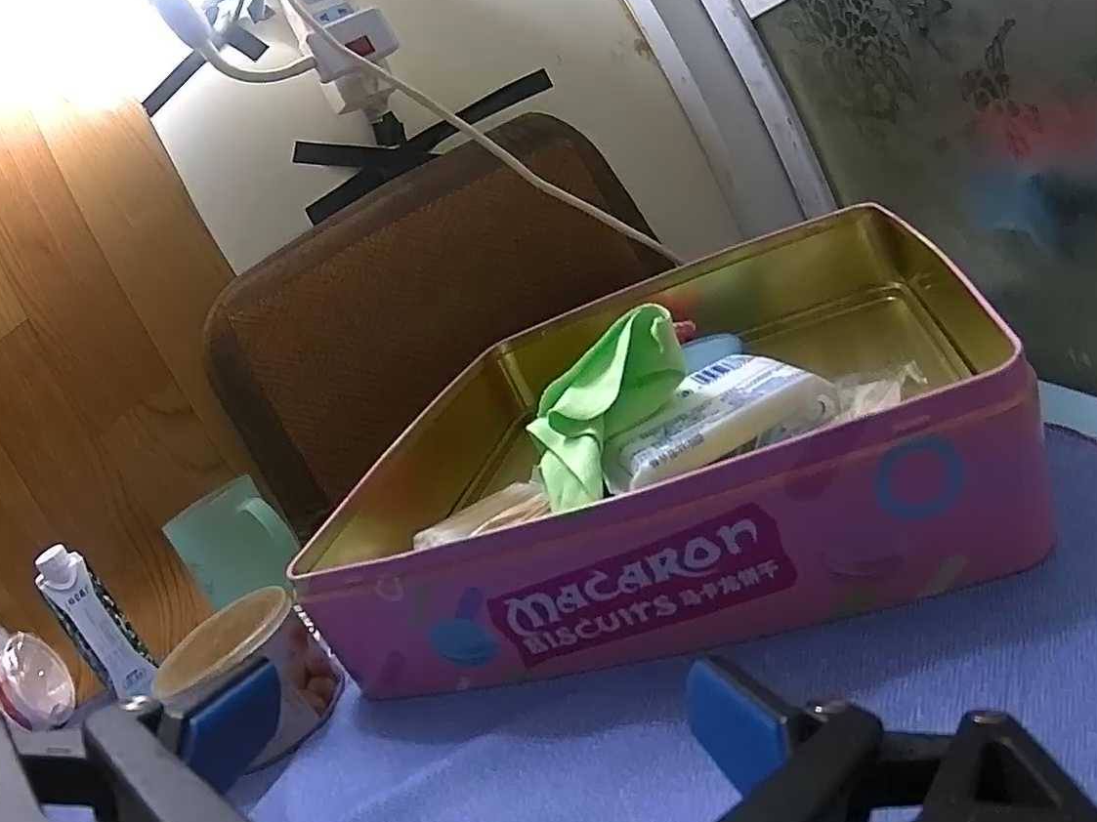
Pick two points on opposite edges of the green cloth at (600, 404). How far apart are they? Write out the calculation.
Physical size: about 9.0 cm
Opposite edges: (541, 490), (667, 310)
Size in the image = sqrt((667 - 541)^2 + (490 - 310)^2) = 220 px
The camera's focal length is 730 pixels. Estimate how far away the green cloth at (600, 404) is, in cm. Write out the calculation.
Distance from the camera = focal length * physical size / size in the image = 730 * 9.0 / 220 = 29.9 cm
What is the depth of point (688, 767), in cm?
19.7
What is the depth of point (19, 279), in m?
0.508
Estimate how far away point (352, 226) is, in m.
0.533
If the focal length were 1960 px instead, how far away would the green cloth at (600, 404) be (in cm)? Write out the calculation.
Distance from the camera = focal length * physical size / size in the image = 1960 * 9.0 / 220 = 80.2 cm
